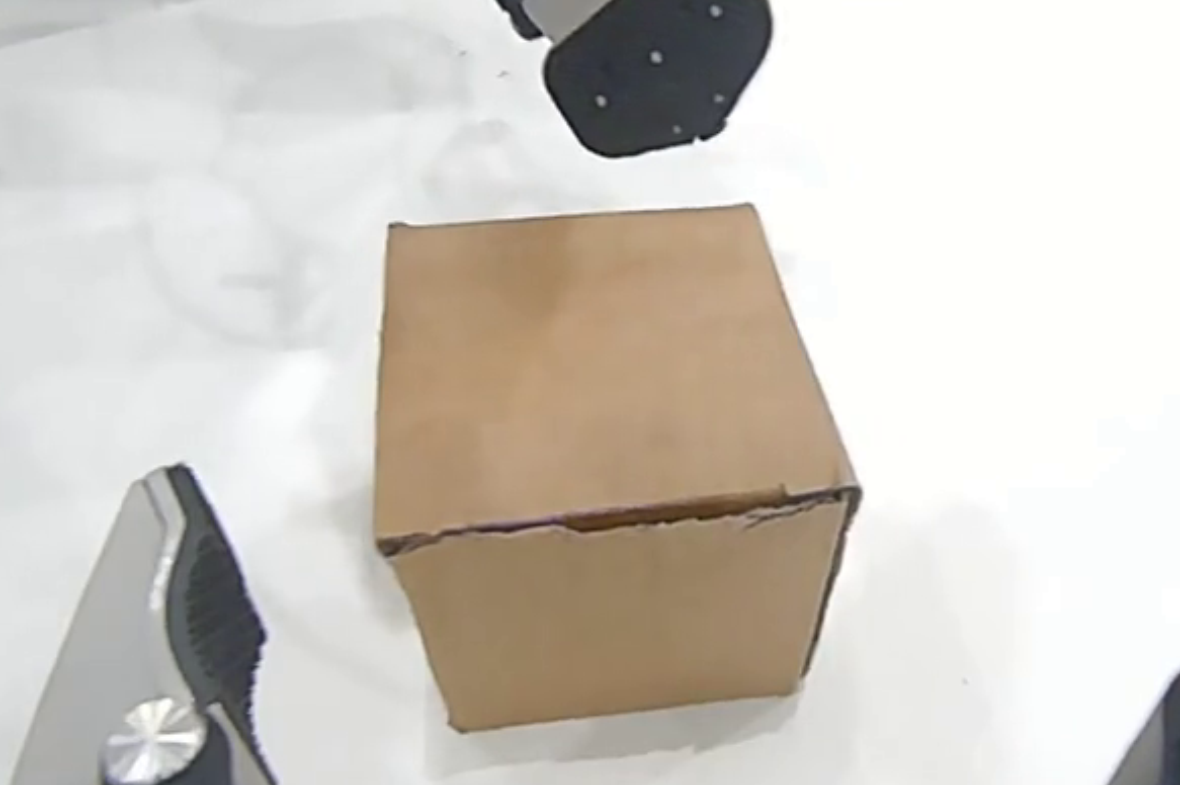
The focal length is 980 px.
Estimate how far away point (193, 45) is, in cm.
40.0
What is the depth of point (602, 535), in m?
0.172
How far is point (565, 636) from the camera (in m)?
0.196
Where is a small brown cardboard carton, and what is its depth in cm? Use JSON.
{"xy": [612, 472], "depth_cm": 17.3}
